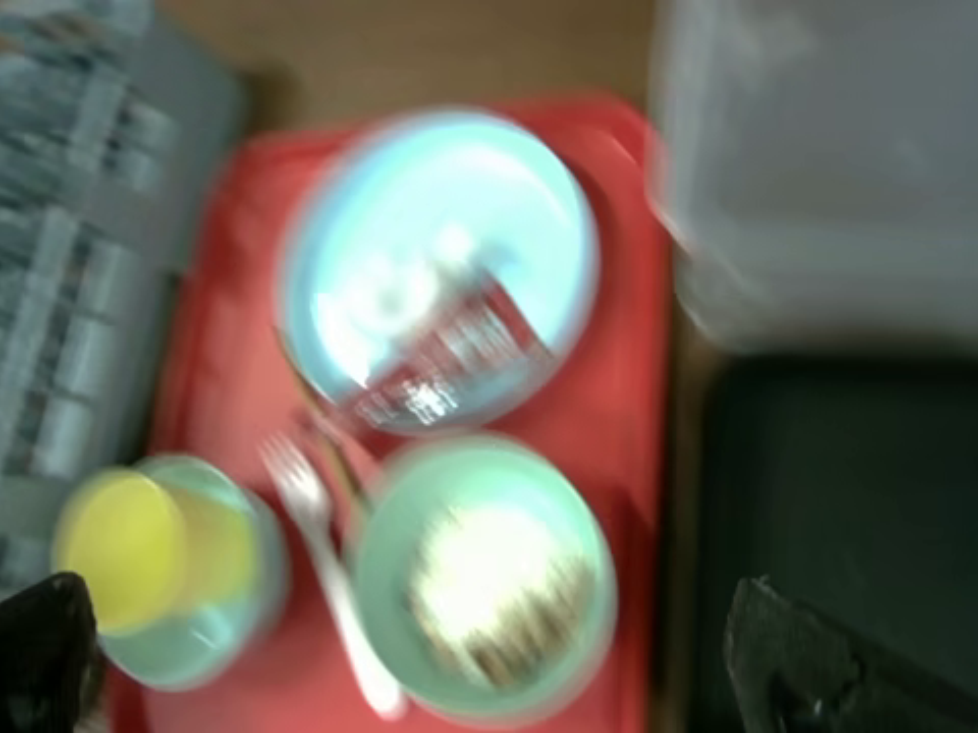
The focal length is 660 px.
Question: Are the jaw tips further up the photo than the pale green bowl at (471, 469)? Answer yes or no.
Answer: no

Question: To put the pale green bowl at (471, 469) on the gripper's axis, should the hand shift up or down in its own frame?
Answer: down

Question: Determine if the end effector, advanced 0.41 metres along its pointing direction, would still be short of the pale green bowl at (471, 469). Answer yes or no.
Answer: no

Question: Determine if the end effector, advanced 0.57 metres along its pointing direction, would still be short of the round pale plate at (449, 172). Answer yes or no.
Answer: no

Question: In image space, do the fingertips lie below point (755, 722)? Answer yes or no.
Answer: no

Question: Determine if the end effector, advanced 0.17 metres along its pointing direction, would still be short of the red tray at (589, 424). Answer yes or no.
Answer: yes

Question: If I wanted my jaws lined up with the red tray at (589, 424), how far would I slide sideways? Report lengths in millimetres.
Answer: right: 90 millimetres

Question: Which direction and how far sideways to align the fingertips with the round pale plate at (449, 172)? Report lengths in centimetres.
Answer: right: 2.2 centimetres

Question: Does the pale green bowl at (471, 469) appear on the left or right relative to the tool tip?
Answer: right

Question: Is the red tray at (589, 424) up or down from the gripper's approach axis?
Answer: down

